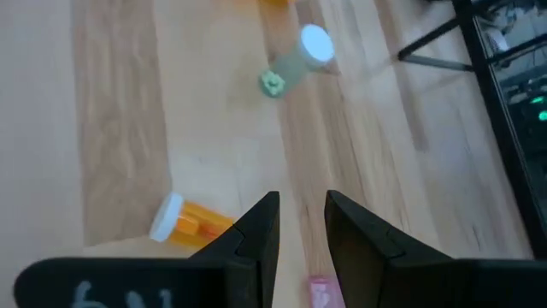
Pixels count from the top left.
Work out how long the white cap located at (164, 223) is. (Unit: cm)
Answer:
About 2.7 cm.
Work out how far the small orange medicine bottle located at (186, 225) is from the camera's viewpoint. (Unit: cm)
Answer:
About 15.6 cm.
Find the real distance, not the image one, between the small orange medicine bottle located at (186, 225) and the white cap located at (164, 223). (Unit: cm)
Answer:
About 1.5 cm.
